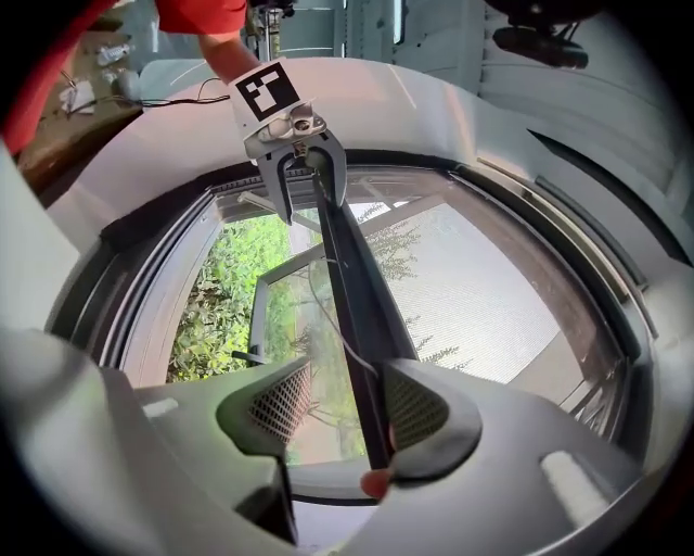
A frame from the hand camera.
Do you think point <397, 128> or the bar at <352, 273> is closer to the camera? the bar at <352, 273>
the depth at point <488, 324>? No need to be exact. 27 centimeters
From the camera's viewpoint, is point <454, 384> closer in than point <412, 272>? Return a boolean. true
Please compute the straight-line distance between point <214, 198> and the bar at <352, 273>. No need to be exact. 46 centimeters
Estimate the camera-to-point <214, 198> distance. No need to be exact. 34 centimeters
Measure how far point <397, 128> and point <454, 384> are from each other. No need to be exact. 53 centimeters
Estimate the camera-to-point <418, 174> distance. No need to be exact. 42 centimeters
